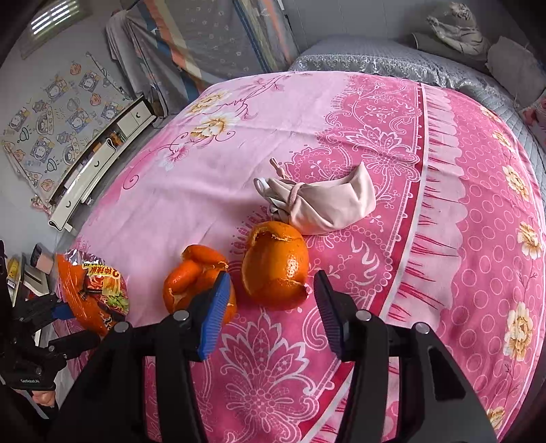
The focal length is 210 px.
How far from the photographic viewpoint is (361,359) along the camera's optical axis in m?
0.05

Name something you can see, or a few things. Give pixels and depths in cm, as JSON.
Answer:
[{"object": "pale pink drawstring pouch", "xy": [323, 204], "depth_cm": 14.6}, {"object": "hollow orange peel", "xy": [277, 264], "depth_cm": 11.9}]

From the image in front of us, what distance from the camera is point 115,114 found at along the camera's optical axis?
1.83 m

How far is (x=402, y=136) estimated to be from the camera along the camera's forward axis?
19.1cm

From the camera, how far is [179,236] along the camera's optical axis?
202mm

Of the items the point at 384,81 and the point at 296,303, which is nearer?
the point at 296,303

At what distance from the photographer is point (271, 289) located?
116mm

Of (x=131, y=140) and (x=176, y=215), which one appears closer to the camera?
(x=176, y=215)

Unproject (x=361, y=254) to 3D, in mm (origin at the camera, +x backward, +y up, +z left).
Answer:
(-144, -24, -65)

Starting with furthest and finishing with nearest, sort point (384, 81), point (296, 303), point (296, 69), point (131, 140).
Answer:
point (131, 140), point (296, 69), point (384, 81), point (296, 303)

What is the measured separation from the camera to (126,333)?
0.192 ft

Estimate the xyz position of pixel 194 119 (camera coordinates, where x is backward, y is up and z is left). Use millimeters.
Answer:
(-363, 204, 158)

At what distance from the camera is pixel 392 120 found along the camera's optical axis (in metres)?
0.21

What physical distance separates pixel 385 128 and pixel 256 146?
159 mm

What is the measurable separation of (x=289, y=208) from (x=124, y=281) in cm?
17.4

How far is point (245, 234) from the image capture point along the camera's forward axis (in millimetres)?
183

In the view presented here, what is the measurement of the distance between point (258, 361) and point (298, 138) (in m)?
0.23

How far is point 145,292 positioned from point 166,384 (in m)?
0.16
